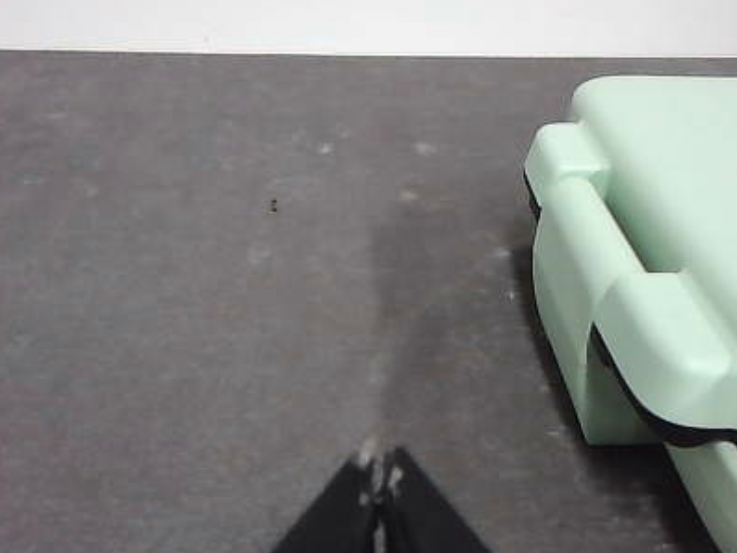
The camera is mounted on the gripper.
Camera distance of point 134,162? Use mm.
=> Looks like 509 mm.
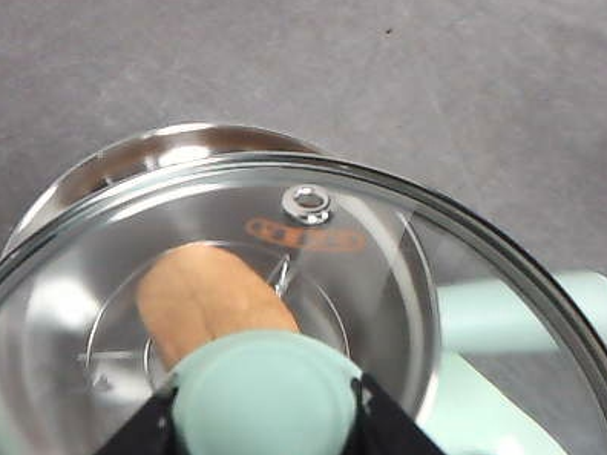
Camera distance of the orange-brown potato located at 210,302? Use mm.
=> Looks like 186 mm.
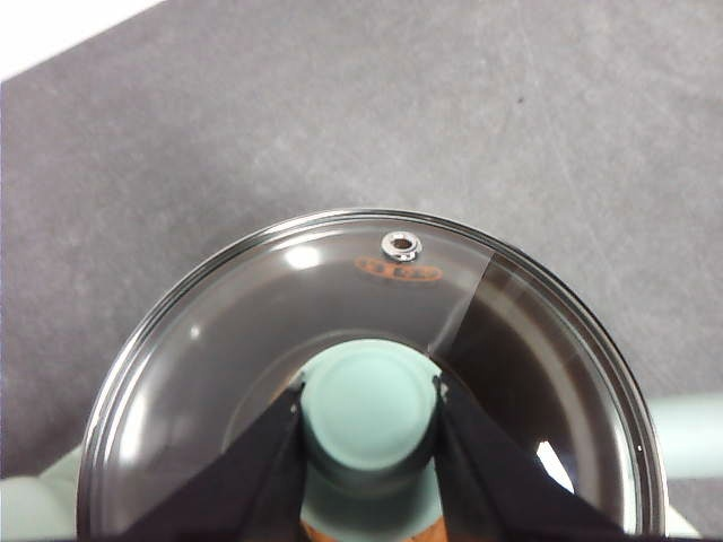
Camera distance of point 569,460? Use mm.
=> Looks like 162 mm.
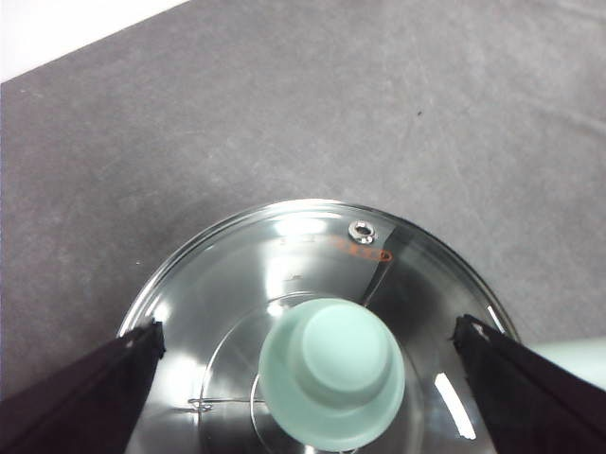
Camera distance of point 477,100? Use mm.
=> Looks like 456 mm.
